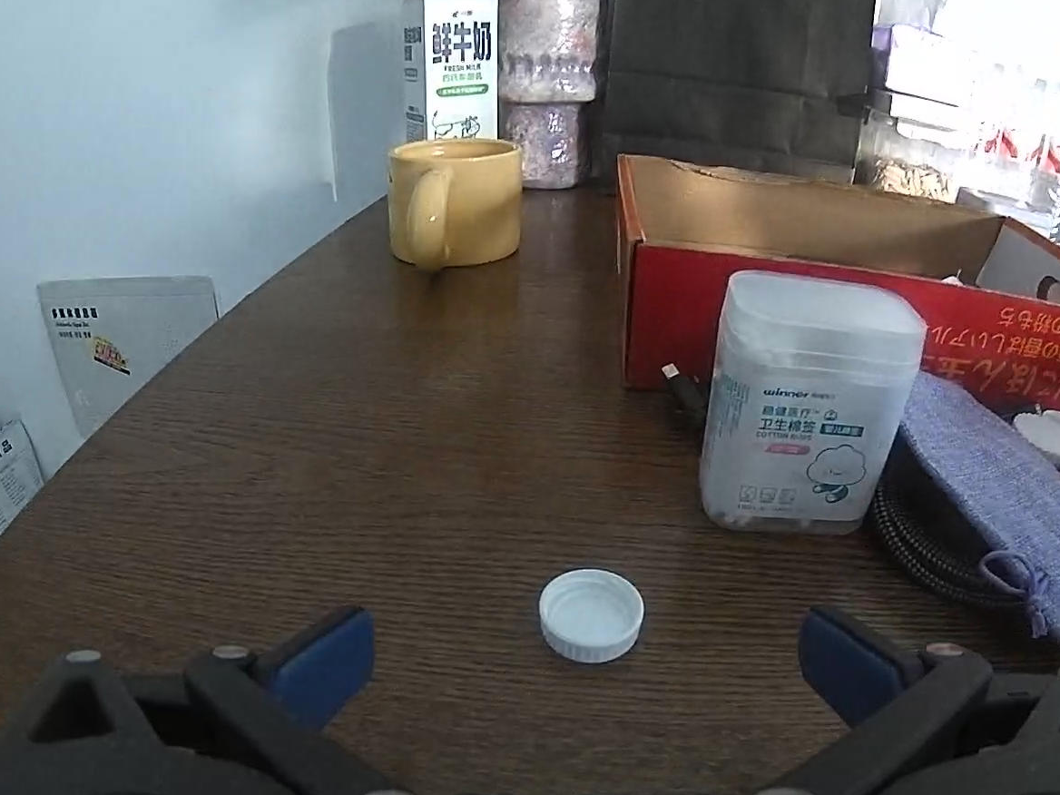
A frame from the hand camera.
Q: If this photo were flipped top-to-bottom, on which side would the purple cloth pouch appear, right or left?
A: right
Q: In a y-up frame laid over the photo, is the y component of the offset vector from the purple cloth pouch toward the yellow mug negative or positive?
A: positive
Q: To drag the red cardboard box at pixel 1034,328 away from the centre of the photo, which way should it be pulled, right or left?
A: right
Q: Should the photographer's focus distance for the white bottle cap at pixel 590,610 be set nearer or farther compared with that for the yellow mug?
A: nearer
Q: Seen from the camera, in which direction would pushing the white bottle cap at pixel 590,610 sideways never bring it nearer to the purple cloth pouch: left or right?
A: left
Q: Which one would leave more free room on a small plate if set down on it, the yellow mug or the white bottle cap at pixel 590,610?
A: the white bottle cap
